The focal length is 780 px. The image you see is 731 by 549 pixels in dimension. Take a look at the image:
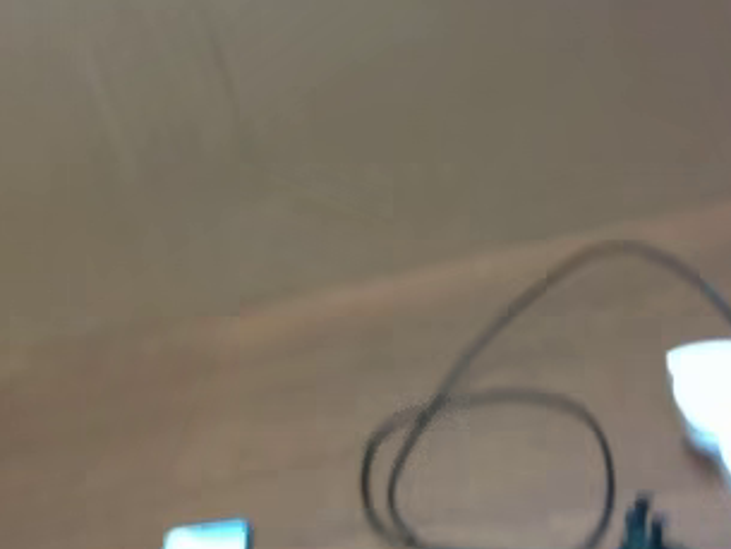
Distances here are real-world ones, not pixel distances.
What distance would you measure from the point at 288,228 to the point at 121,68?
254mm

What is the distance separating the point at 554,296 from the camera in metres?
0.80

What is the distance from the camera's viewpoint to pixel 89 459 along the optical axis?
756mm

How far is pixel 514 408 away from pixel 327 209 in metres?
0.31

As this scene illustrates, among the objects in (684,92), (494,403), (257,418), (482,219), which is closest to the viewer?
(494,403)

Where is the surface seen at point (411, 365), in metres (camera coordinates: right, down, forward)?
(0.040, 0.087, 0.761)

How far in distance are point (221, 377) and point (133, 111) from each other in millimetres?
300

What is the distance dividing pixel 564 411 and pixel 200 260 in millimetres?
445

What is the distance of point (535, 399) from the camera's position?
68.7 centimetres

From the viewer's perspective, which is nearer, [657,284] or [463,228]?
[657,284]

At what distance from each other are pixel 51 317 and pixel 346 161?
0.43 m

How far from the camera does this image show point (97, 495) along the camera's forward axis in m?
0.71

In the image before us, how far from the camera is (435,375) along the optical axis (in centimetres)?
74.4

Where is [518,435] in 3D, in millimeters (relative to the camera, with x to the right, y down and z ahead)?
(120, 130, 657)

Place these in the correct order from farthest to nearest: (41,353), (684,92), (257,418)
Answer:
(41,353) > (684,92) > (257,418)

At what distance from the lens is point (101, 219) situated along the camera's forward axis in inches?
34.45

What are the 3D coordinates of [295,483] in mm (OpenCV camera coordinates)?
(-61, 179, 666)

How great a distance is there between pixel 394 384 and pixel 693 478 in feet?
0.85

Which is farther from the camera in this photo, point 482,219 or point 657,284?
point 482,219

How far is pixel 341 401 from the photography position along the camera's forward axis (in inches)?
29.13

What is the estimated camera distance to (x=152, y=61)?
2.554ft

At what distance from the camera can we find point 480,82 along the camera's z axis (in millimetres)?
800

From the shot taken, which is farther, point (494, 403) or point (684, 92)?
point (684, 92)
